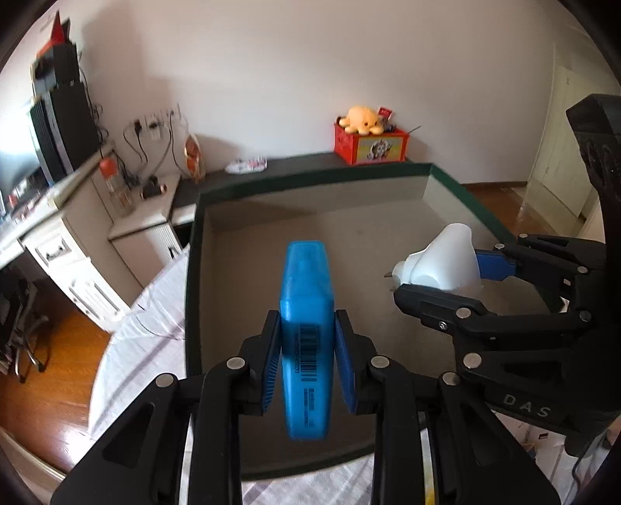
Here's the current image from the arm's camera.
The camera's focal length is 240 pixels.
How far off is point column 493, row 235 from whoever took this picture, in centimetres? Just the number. 18.9
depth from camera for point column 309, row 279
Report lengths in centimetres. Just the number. 11.4
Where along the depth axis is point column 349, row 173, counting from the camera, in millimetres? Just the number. 244
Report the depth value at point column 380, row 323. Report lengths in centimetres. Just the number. 17.3
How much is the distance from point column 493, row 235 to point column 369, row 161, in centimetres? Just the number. 96.7
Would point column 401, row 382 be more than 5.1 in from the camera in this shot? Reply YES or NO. NO
